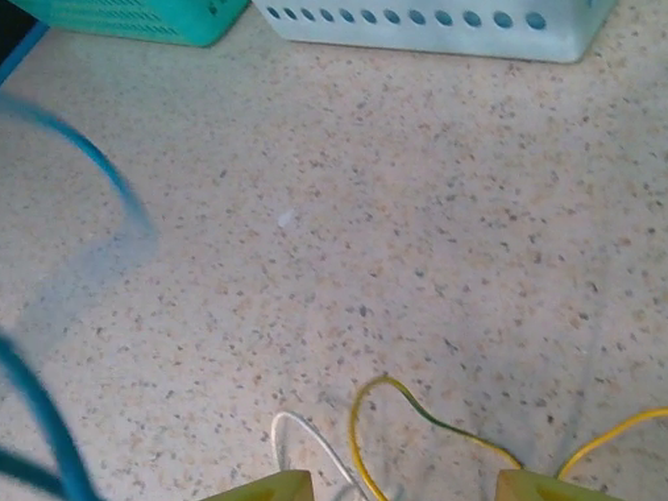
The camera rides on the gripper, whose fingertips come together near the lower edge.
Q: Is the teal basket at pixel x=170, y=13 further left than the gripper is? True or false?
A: true
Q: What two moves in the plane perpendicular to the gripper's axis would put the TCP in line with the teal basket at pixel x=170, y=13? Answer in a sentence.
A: Aligning the claw with the teal basket at pixel x=170, y=13 in the gripper's frame takes 14.5 centimeters left and 9.5 centimeters up.
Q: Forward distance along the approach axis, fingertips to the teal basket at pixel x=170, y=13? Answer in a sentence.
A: To be level with the teal basket at pixel x=170, y=13, the gripper must still advance 30.1 centimeters.
